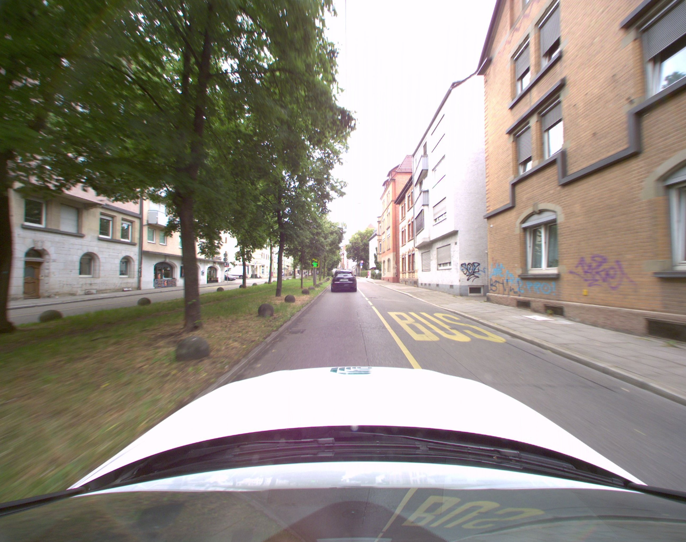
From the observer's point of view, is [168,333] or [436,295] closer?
[168,333]

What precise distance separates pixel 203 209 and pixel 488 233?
11595mm

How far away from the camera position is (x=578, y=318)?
23.4ft

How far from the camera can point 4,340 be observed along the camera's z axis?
206 inches

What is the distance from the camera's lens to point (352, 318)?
8.30m

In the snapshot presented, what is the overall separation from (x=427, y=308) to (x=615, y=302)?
5605 mm

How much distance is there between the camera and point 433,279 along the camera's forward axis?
63.5 ft

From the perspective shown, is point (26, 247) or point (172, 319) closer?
point (172, 319)

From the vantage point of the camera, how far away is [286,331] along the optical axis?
6.78 metres

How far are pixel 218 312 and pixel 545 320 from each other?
9.94 m

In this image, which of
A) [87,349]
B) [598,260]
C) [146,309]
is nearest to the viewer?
[87,349]

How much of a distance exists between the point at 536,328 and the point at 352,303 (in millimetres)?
7369

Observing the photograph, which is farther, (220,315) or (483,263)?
(483,263)

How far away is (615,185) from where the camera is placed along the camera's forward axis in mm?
6208

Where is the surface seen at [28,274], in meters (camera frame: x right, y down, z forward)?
(-19.06, 0.32, 15.31)

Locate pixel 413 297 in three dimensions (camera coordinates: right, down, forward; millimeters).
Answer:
(3984, 1687, 15565)

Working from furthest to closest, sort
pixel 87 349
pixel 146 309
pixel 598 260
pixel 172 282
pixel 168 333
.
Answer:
pixel 172 282 → pixel 146 309 → pixel 598 260 → pixel 168 333 → pixel 87 349

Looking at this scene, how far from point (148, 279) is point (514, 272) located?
94.3 ft

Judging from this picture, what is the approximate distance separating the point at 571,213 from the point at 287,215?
486 inches

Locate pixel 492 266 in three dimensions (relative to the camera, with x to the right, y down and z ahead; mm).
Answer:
(6534, -127, 11588)

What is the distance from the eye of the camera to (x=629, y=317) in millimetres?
5847

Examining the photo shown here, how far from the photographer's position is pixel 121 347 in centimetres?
460

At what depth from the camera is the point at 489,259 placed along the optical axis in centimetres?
1182
